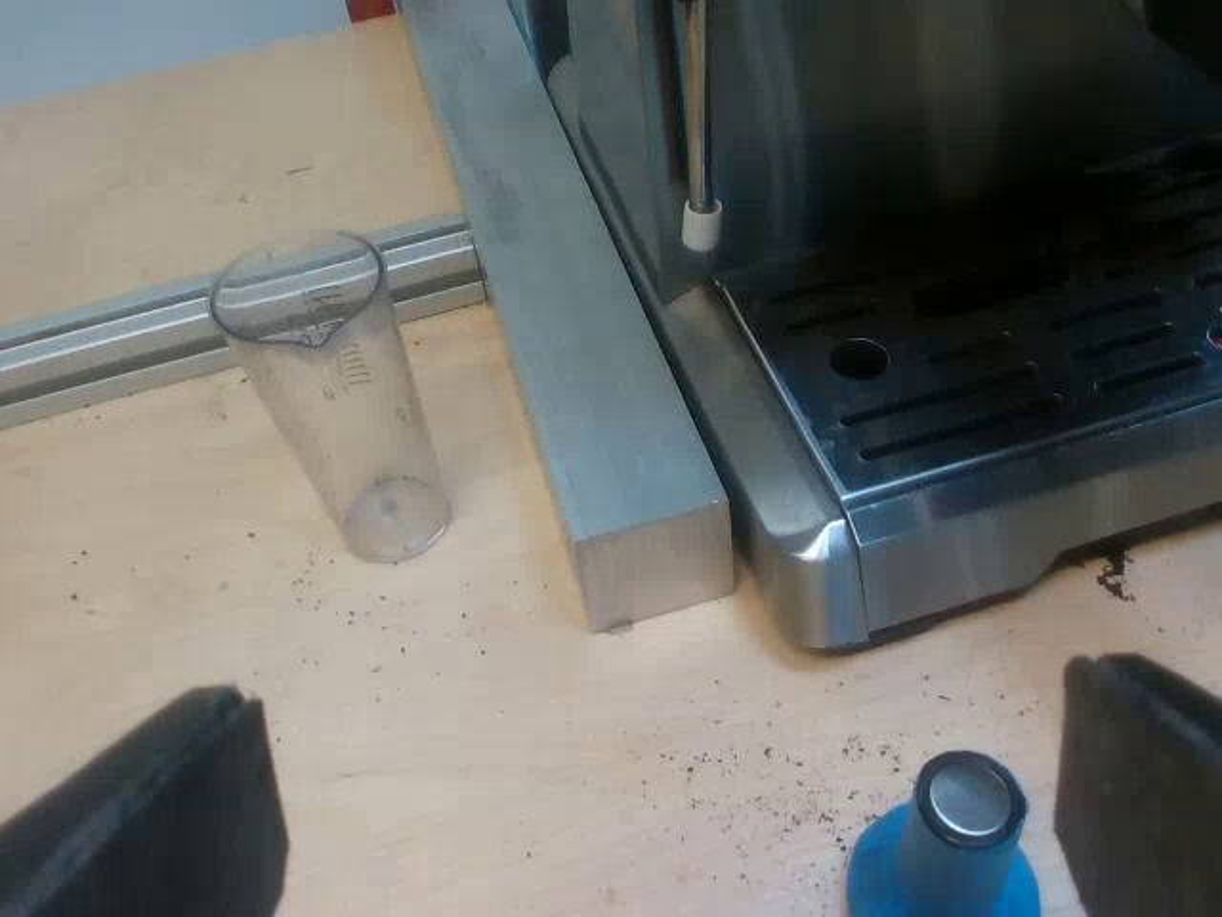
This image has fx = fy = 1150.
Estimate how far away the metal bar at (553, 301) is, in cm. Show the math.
Real size ≈ 5.0 cm
Edge pixels: (501, 318), (629, 279)
Size in the image = √((629 - 501)² + (318 - 279)²) = 134 px
Distance from the camera = focal length · real size / size in the image = 1150 · 5.0 / 134 = 42.9 cm
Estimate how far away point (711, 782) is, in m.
0.355
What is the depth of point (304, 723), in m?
0.383
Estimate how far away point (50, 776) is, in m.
0.380
